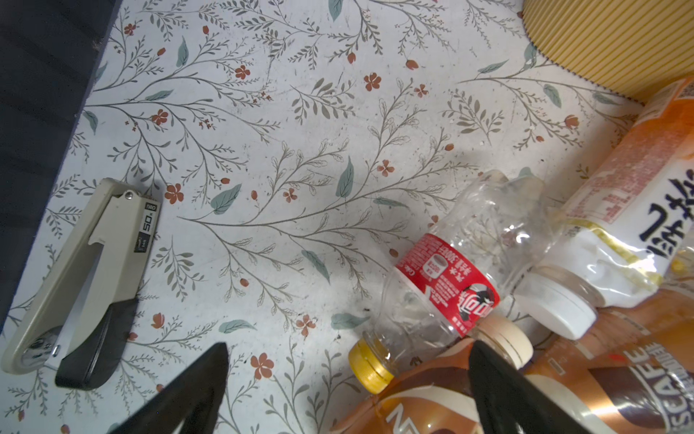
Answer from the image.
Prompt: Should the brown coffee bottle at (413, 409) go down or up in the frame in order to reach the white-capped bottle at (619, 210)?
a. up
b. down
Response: a

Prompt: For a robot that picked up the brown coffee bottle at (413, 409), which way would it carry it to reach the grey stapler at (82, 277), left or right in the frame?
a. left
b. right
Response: a

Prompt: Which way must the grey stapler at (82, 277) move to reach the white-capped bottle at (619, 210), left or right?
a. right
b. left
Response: a

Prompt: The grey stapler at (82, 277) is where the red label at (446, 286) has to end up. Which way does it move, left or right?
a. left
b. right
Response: a

